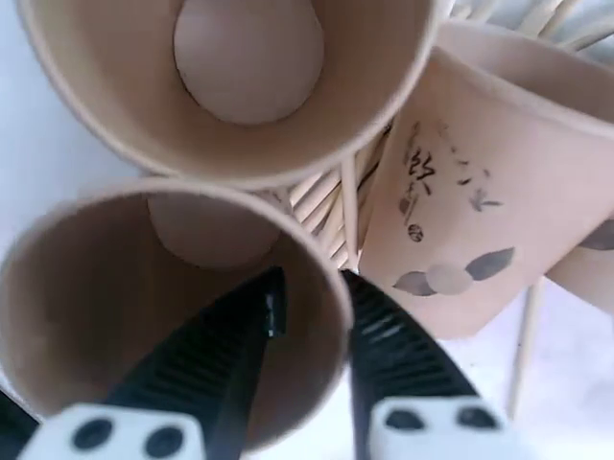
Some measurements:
Question: For this image, determine the depth of the printed cup seen at 480,192. Answer in a sentence.
Answer: Relative to the camera, the printed cup seen at 480,192 sits at a depth of 10.8 cm.

Question: distance from the spot at 246,326 to the printed cup seen at 480,192? Answer in a sentence.
Answer: The printed cup seen at 480,192 lies at a distance from the spot at 246,326 of about 6.7 cm.

Question: Distance, the spot at 86,416 to the spot at 410,335? Reply in plain English.
Answer: Straight-line distance, the spot at 86,416 to the spot at 410,335: 6.8 cm.

Question: Give me the depth of the spot at 246,326. Answer in a sentence.
Answer: Measured from the camera, the spot at 246,326 is 10.7 cm away.

Question: The spot at 370,157 is how far from the camera? Answer in a sentence.
Answer: From where the picture was taken, the spot at 370,157 is about 17.1 cm away.

Question: which is nearer, the spot at 175,34 or the spot at 582,125
Answer in a sentence.
Answer: The nearer to the camera, of the spot at 175,34 and the spot at 582,125, is the spot at 582,125.

Question: Depth estimate for the spot at 410,335, please. Answer in a sentence.
Answer: From where the picture was taken, the spot at 410,335 is about 10.3 cm away.

Question: Need depth of the spot at 86,416 from the camera. Answer in a sentence.
Answer: The range from the camera to the spot at 86,416 is 7.6 cm.

